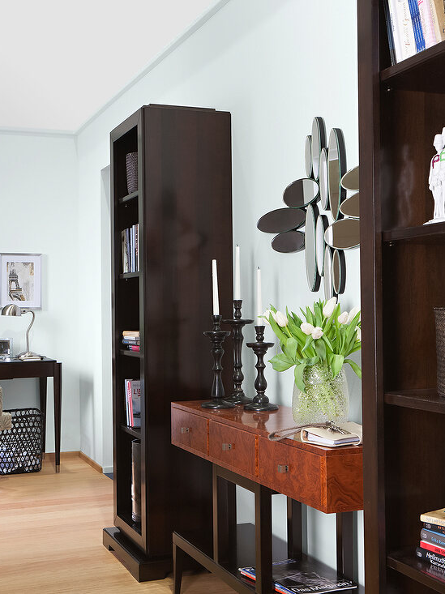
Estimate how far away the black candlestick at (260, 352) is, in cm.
282.0
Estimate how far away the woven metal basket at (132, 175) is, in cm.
356.4
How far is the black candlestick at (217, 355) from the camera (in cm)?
303.9
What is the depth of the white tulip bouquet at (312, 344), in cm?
233.8
